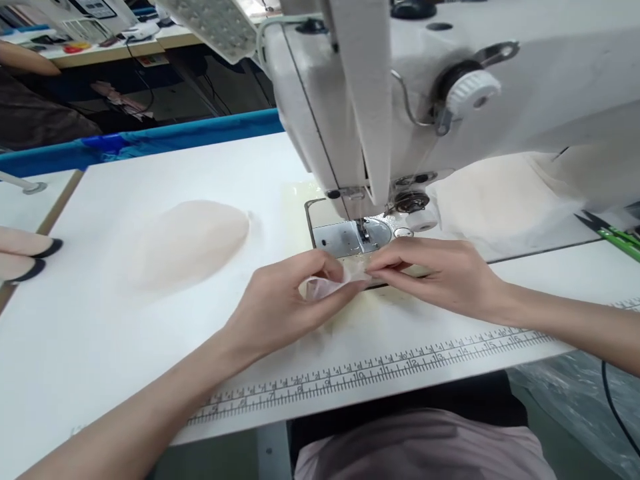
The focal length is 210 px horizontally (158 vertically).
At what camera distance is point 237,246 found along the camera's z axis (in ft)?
0.976

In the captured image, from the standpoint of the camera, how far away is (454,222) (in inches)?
9.41

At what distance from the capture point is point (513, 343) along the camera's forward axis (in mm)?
167

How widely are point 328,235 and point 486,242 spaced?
0.193 m

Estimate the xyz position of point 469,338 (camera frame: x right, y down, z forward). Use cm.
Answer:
(14.3, 12.7, 18.0)

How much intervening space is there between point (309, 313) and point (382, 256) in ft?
0.258

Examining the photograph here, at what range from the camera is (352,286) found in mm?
177

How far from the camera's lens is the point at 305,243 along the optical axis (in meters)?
0.287

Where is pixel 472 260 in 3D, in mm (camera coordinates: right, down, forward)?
(104, 19, 128)

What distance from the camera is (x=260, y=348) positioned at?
165 millimetres

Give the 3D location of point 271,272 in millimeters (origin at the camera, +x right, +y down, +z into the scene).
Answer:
(-34, 31, 167)

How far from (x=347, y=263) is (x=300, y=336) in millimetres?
118

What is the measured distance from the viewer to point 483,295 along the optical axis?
0.436ft

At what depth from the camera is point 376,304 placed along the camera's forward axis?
0.219 metres

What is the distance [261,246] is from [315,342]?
0.535 feet

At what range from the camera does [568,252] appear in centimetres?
19.9
